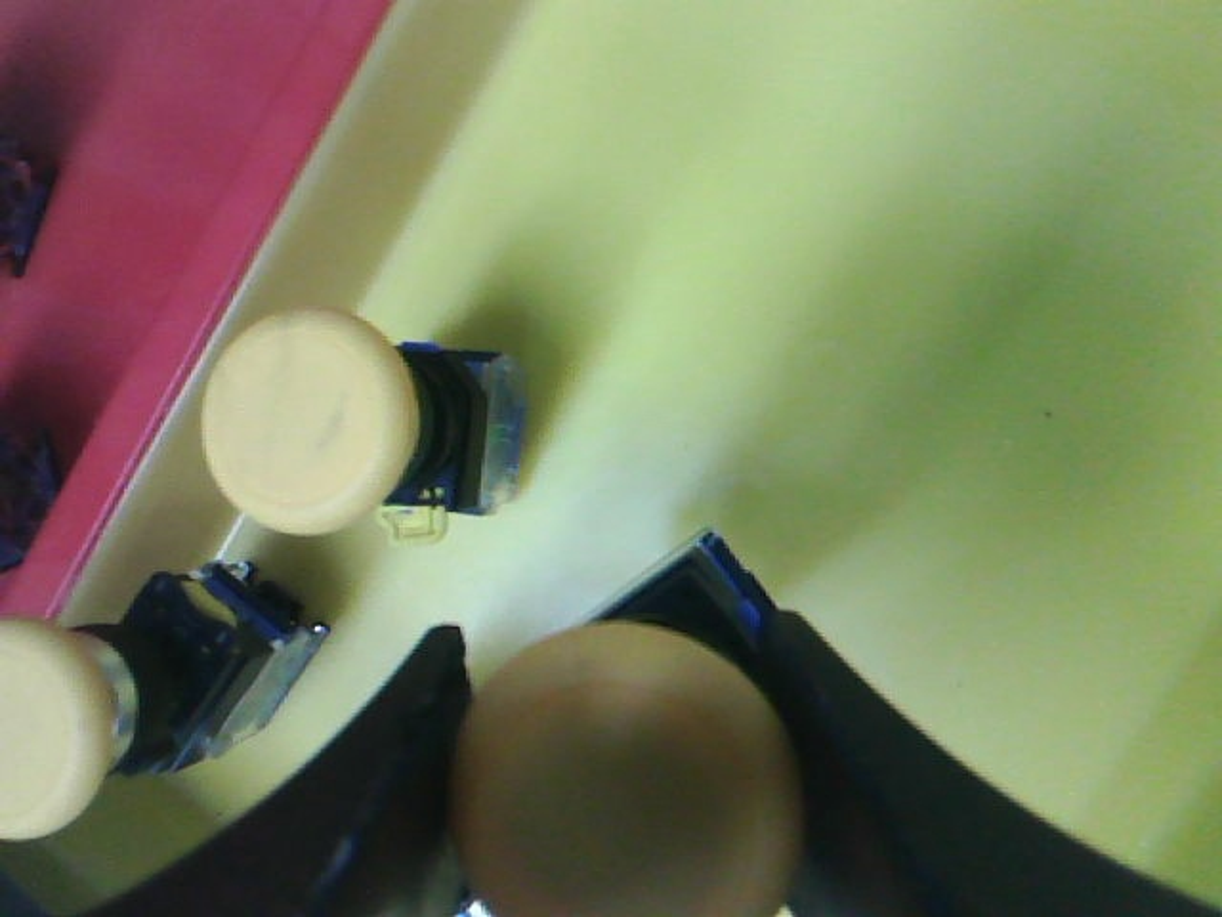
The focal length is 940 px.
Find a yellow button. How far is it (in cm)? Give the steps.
Position in the image: (312, 409)
Edge pixels: (230, 499), (386, 342)
Span in pixels = sqrt((386 - 230)**2 + (499 - 342)**2) = 221 px
Actual span ~ 3.8 cm
Distance = focal length * actual span / span in pixels = 940 * 3.8 / 221 = 16.2 cm
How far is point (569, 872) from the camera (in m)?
0.089
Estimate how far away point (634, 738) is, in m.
0.091
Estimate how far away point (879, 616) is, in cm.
21.1
